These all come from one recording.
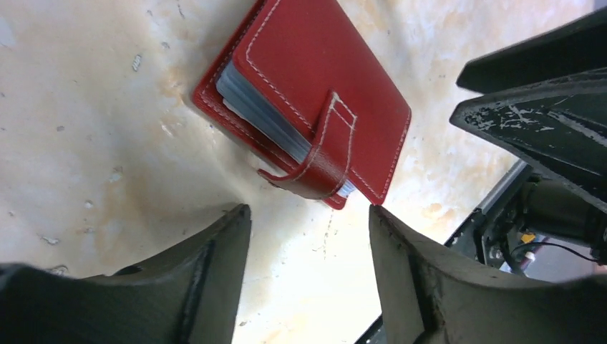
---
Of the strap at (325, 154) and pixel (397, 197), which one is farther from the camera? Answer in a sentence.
Pixel (397, 197) is further.

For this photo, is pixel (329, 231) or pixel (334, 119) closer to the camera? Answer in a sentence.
Pixel (334, 119) sits closer.

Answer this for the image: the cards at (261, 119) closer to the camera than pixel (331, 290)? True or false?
true

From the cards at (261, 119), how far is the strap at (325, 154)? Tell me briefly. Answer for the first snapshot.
3.2 cm

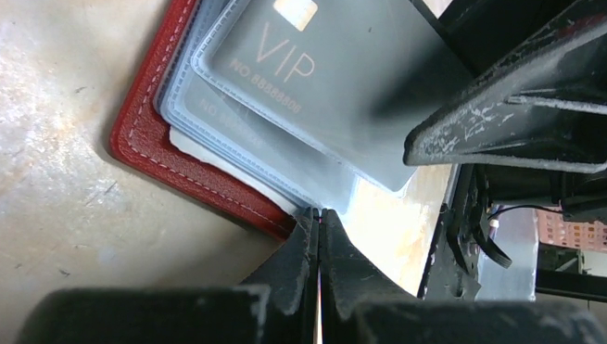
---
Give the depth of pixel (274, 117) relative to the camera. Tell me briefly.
Approximately 11.4 cm.

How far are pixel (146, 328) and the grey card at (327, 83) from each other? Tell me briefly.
About 9.7 cm apart.

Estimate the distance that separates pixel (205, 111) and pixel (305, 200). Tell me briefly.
5.1 cm

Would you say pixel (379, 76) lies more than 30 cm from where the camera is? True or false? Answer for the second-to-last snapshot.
false

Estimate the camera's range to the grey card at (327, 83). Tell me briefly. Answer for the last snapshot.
Roughly 11.8 cm.

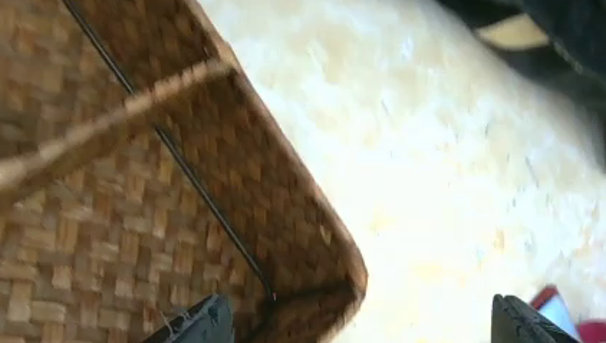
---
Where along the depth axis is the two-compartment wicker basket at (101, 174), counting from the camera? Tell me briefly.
28.1 cm or so.

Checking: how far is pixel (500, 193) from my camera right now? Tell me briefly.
43.8 cm or so.

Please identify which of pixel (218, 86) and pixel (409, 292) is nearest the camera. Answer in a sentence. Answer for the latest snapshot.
That's pixel (218, 86).

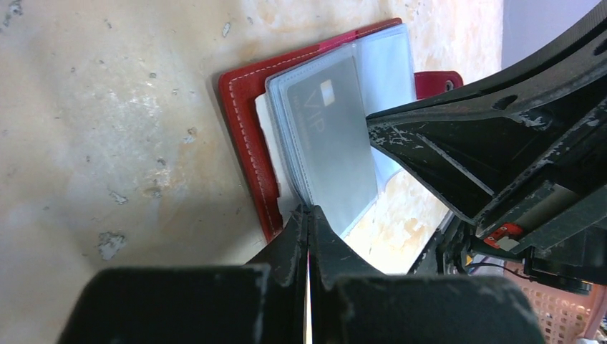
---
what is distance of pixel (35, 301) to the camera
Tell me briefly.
Depth: 8.2 cm.

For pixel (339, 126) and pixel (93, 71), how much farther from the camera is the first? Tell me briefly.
Something like 7.2 cm.

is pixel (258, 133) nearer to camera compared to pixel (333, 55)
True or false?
true

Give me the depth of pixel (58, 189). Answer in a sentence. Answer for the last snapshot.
Its depth is about 8.4 cm.

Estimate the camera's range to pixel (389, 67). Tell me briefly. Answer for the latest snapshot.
Looks like 19.4 cm.

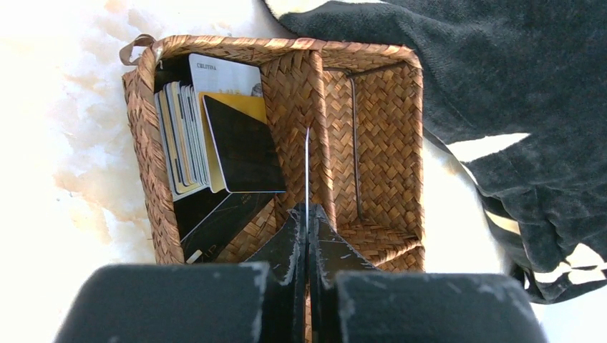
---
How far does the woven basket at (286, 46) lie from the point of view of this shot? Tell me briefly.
16.7 cm or so.

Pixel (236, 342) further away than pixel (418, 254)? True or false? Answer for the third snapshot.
false

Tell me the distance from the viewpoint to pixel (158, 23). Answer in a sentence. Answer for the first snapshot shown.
Pixel (158, 23) sits about 11.8 cm away.

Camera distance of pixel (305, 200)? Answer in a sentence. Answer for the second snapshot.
I'd say 14.0 cm.

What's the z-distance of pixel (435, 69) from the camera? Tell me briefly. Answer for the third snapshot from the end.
43.4 cm from the camera.

